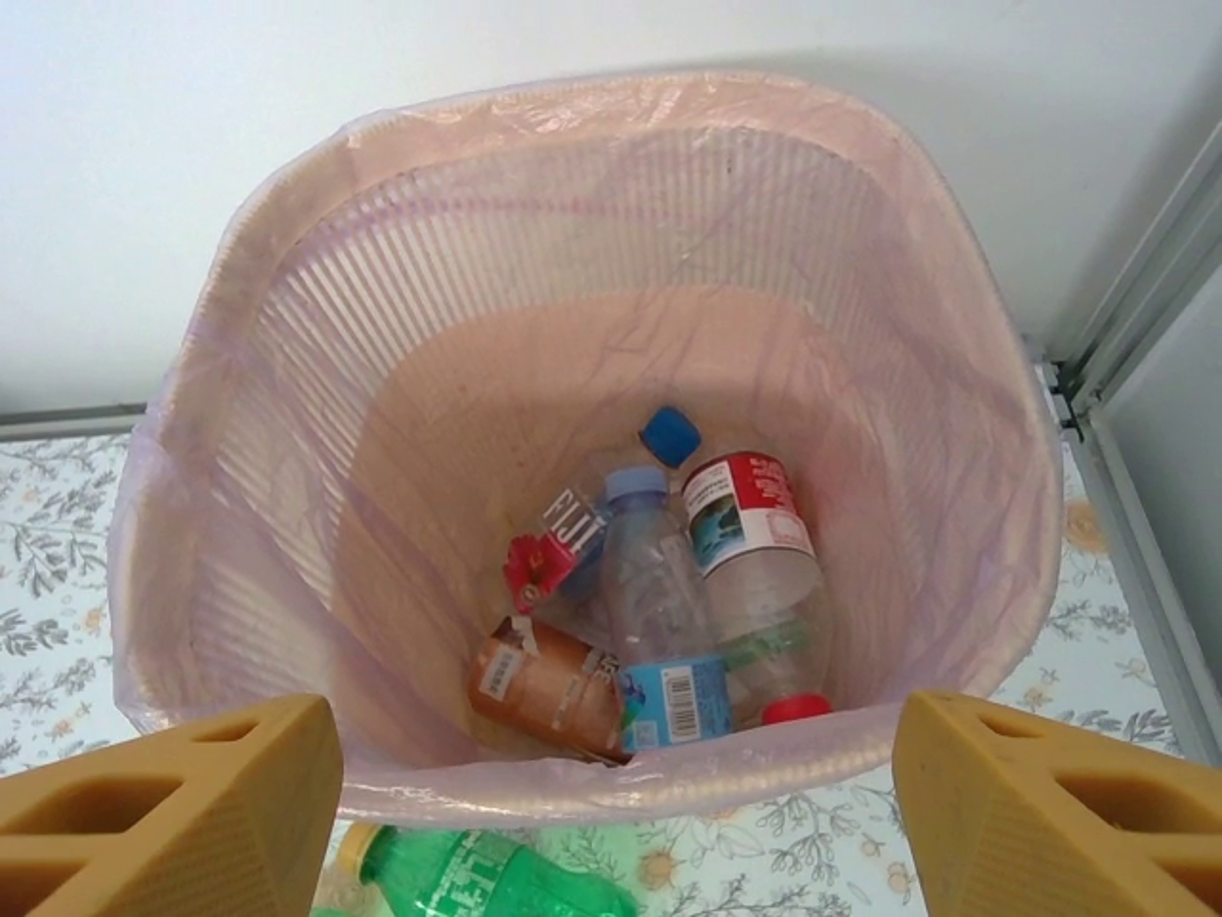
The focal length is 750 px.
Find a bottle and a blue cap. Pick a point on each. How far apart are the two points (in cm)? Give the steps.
Bottle: at (673, 669), depth ≈ 34.4 cm
Blue cap: at (673, 438), depth ≈ 41.6 cm
Difference across the image ≈ 10.8 cm
Depth difference = 41.6 - 34.4 = 7.2 cm
Distance = √(difference across the image² + depth difference²) = √(10.8² + 7.2²) = 13.0 cm
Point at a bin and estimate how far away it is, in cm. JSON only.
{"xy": [451, 304], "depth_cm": 34.9}
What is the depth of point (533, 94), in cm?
28.1
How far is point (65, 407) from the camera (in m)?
0.686
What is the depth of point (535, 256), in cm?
34.0
